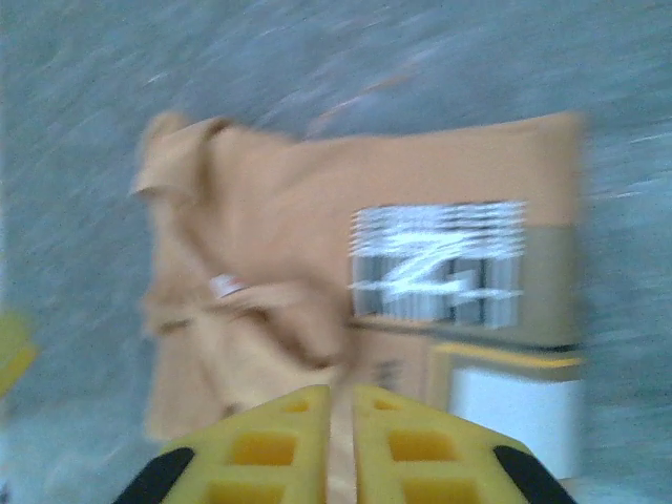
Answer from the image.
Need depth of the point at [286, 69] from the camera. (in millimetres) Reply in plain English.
Close to 265 millimeters.
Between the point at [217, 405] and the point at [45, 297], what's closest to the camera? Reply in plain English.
The point at [217, 405] is closest.
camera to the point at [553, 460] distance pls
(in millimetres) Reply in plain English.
176 millimeters, roughly.
